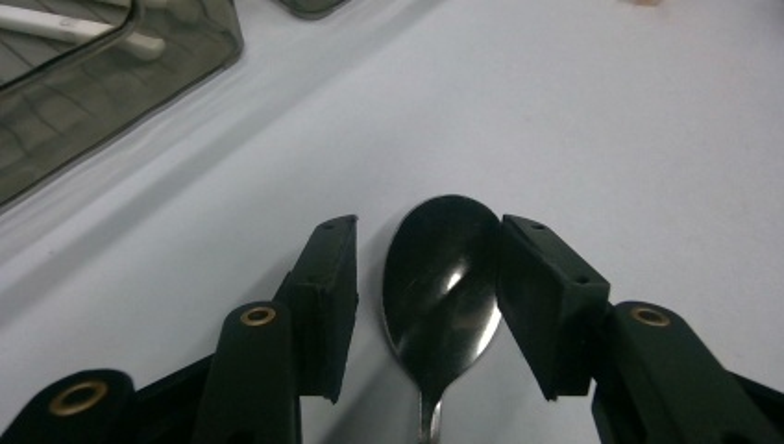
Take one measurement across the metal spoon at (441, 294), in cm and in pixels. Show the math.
Actual size ≈ 5.1 cm
Endpoints: (441, 197), (441, 398)
Apparent size = 398 - 197 = 201 px
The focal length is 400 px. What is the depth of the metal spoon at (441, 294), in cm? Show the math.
Distance = focal length · actual size / apparent size = 400 · 5.1 / 201 = 10.1 cm
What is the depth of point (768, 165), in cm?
15.9
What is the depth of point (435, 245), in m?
0.100
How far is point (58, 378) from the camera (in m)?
0.099
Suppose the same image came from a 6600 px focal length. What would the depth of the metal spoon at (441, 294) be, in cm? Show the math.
Distance = focal length · actual size / apparent size = 6600 · 5.1 / 201 = 167.5 cm
